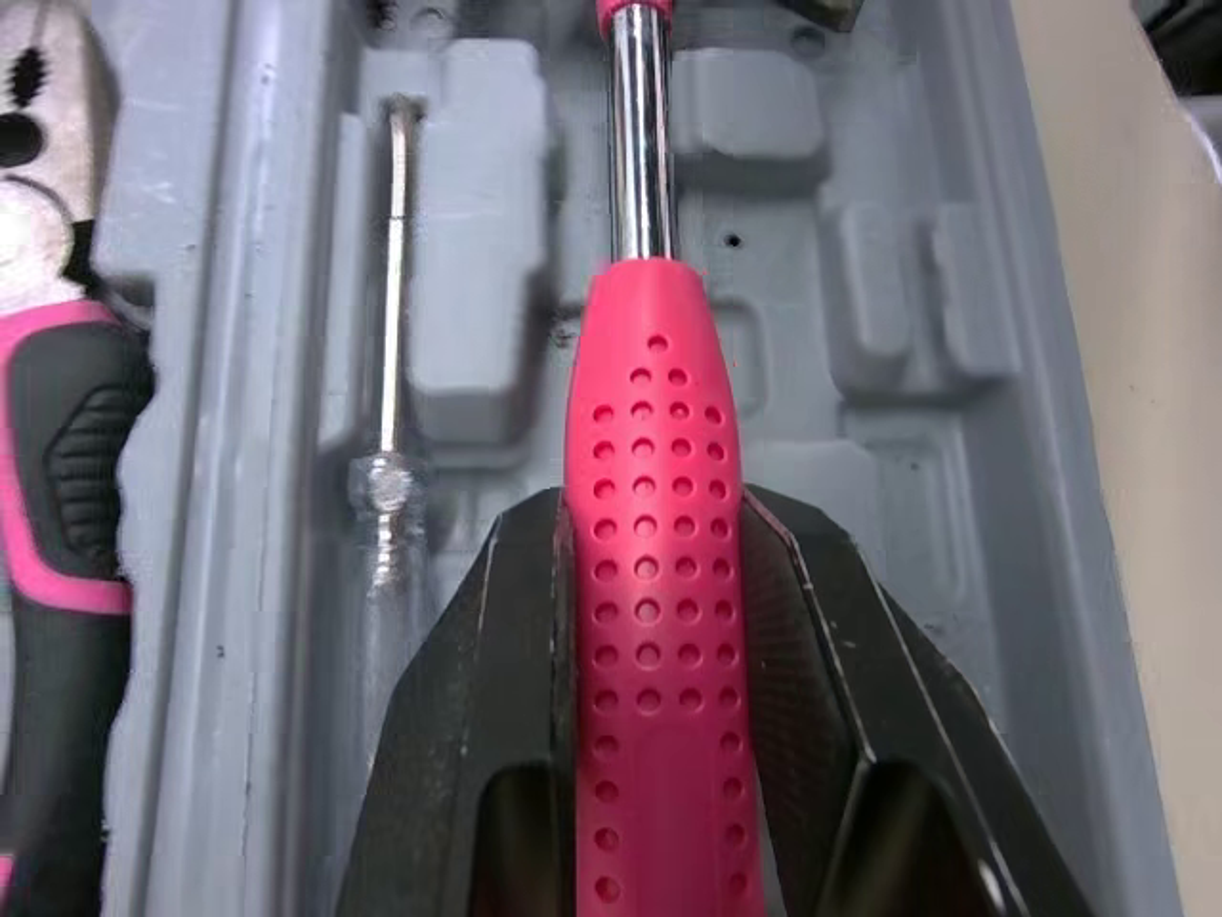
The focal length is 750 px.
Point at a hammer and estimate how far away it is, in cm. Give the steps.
Position in the image: (655, 381)
Edge pixels: (567, 463), (740, 456)
Apparent span = sqrt((740 - 567)^2 + (463 - 456)^2) = 173 px
Physical span ≈ 2.1 cm
Distance from the camera = focal length * physical span / apparent span = 750 * 2.1 / 173 = 9.1 cm
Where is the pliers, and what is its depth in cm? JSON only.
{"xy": [60, 478], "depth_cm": 9.1}
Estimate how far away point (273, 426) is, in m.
0.092
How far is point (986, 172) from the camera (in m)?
0.114
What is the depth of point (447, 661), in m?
0.064
